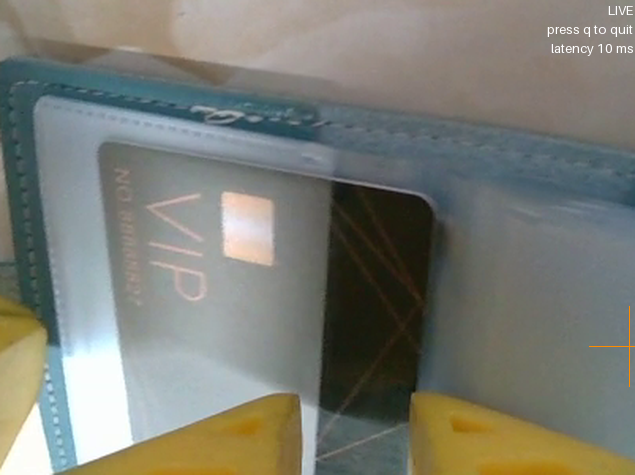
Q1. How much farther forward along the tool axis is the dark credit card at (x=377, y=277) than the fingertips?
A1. 0.5 cm

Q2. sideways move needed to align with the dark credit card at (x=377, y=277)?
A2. Right: 0.3 cm

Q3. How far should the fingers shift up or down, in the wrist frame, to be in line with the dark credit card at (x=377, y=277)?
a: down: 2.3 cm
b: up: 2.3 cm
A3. b

